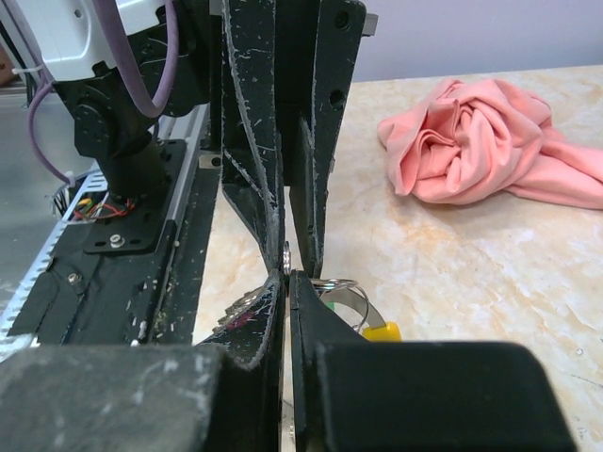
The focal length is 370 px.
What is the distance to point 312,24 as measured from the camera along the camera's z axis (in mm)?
160

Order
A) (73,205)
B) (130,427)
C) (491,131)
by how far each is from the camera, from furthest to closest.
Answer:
(73,205)
(491,131)
(130,427)

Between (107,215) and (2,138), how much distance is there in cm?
30.9

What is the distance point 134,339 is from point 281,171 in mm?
215

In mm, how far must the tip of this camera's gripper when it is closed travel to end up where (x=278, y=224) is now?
23

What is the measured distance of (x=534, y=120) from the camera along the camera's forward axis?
0.404 metres

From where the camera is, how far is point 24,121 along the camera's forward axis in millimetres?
575

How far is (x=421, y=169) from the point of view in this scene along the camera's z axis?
1.245 feet

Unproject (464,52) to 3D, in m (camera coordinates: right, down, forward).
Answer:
(0.284, -0.307, 0.635)

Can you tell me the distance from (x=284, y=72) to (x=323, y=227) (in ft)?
0.243

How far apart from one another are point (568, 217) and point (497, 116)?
125mm

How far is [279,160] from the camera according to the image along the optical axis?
0.159 metres

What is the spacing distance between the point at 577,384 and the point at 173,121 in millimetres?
550

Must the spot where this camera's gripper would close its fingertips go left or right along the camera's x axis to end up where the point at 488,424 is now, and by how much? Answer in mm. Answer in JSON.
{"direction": "right", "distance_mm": 19}

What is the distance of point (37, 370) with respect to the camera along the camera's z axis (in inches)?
1.31

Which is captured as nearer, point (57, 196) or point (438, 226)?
point (438, 226)

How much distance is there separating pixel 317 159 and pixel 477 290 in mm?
222

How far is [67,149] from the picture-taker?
51.3cm

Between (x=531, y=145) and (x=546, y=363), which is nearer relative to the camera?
(x=546, y=363)

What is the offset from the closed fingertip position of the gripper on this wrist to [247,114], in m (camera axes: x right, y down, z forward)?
(-0.019, -0.068, 0.005)

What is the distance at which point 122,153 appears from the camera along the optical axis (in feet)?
1.188

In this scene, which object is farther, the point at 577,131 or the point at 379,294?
the point at 577,131

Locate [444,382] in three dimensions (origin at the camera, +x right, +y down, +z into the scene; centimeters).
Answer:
(1.3, 1.4, 3.3)

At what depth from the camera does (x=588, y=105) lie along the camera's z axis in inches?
20.32

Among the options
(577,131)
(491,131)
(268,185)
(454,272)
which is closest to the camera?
(268,185)

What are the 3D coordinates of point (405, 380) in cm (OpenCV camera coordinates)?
(0.9, 1.4, 3.3)

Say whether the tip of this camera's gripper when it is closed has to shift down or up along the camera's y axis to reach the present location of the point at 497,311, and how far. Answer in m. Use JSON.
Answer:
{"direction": "down", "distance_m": 0.046}
